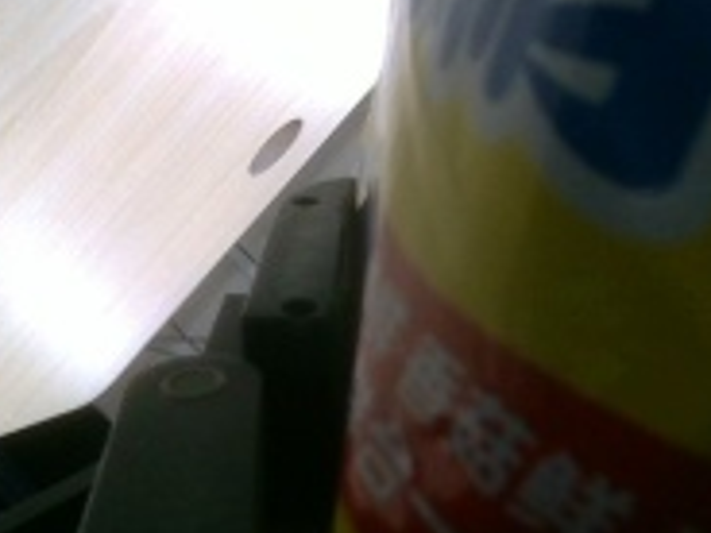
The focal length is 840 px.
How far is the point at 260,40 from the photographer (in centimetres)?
43.1

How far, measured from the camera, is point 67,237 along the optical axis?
18.11 inches

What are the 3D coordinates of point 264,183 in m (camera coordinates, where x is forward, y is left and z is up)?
(0.653, 0.070, 0.065)

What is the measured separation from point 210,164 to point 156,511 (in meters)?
0.480

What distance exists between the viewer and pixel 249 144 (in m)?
0.553

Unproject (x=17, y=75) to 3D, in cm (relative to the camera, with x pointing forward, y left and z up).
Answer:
(30.1, 12.1, 6.9)

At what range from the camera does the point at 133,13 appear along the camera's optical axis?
0.321 meters

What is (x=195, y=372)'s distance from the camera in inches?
3.22

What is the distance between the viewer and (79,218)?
44.9cm

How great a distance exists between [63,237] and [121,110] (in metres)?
0.106

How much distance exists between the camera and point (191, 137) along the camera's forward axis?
1.544 feet

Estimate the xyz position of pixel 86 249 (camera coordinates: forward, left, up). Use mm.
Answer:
(497, 156, 11)

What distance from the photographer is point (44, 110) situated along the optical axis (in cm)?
33.3

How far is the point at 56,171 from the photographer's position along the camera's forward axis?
384 millimetres
